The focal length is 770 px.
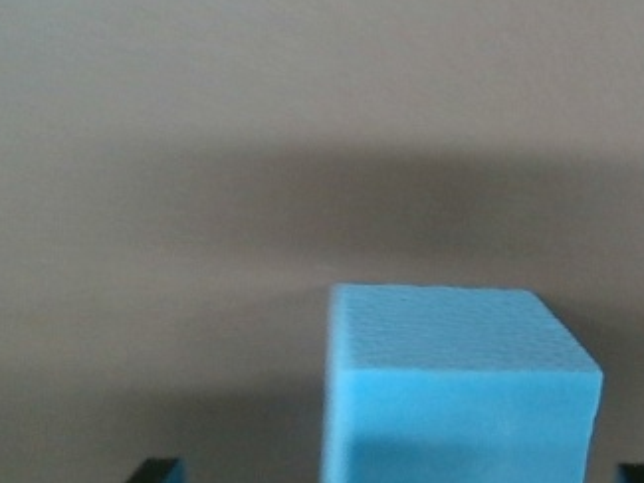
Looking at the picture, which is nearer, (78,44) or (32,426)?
(78,44)

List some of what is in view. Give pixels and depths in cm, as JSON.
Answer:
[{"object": "blue block", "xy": [456, 444], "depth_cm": 15.7}]

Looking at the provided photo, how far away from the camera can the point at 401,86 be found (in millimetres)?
204

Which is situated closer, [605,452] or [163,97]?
[163,97]

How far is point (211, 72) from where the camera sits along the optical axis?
0.671ft

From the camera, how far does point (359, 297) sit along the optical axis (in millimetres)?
202

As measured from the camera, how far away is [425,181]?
8.22 inches

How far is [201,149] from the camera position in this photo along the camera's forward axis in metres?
0.210

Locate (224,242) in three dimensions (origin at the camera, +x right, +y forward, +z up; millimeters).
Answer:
(-26, 217, 0)

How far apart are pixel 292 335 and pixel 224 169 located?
0.051 m

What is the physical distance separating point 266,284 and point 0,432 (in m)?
0.083

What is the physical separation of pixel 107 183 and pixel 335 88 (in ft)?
0.212

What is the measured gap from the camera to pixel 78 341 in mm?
224

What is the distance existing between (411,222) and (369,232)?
12mm

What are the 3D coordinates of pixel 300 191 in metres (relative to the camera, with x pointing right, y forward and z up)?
(-0.005, 0.213, 0.014)

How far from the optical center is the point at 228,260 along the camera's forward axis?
0.218m

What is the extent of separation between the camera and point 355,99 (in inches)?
8.12

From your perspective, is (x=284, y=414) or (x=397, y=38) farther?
(x=284, y=414)
